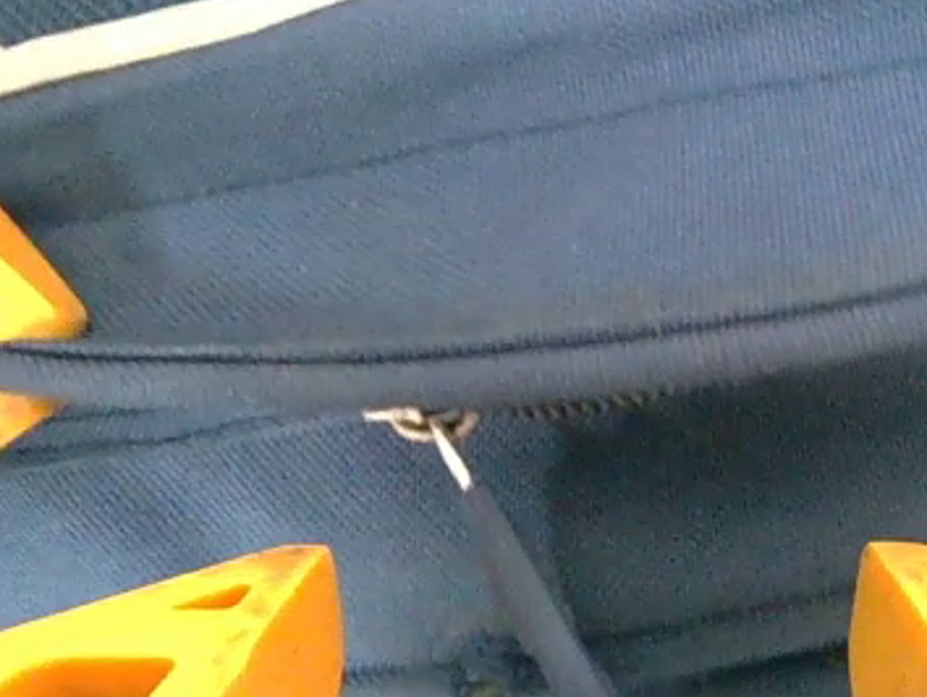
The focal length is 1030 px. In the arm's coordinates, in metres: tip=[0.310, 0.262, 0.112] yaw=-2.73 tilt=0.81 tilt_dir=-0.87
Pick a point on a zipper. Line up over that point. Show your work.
Zipper: at (582, 693)
Where the gripper would land: (666, 583)
Error right in the picture ≈ -0.009 m
Error up in the picture ≈ -0.011 m
Picture right, in the arm's axes = (cos(yaw), sin(yaw)) = (cos(-2.73), sin(-2.73)) = (-0.916, -0.400)
Picture up, in the arm's axes = (-sin(yaw), cos(yaw)) = (0.400, -0.916)
Move = error right × picture right + error up × picture up = -0.009 × (-0.916, -0.400) + (-0.011) × (0.400, -0.916) = (0.004, 0.014) m
Goal = tip + move = (0.310, 0.262) + (0.004, 0.014) = (0.314, 0.276) m
Distance to move = √(0.004² + 0.014²) = 0.015 m
Lined up already (within 0.02 m)? 0.015 < 0.02, so yes
